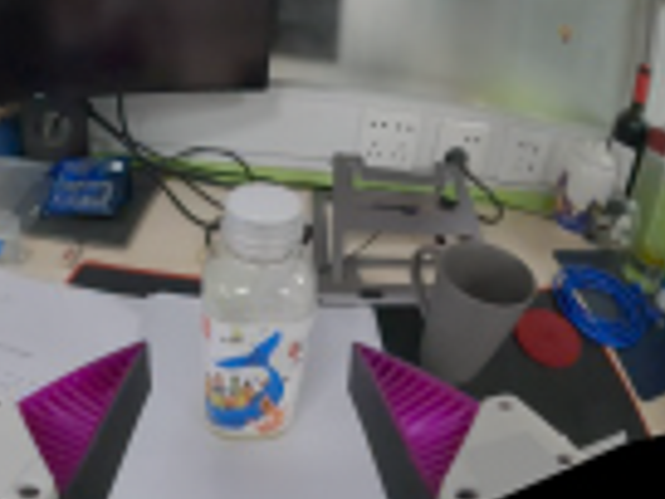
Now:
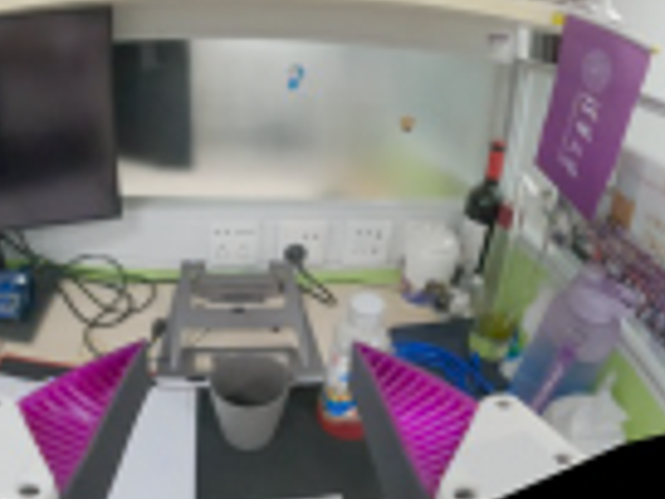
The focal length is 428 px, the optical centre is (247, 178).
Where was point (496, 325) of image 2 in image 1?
[651, 253]
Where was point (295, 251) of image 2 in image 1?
[457, 156]
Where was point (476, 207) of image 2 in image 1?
[625, 131]
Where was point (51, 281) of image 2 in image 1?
[152, 177]
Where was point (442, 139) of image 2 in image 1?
[592, 58]
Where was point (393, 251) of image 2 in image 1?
[549, 170]
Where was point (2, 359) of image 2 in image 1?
[80, 267]
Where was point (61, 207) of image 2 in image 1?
[190, 69]
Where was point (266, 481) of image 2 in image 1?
hidden
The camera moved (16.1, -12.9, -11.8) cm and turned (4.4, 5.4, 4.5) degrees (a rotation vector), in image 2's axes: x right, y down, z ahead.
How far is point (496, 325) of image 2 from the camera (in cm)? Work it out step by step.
In image 1: (651, 253)
Lens distortion: too large to triangulate
Depth by eye ≈ 51.9 cm
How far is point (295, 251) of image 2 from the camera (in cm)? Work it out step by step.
In image 1: (457, 156)
Lens distortion: too large to triangulate
Depth by eye ≈ 68.6 cm
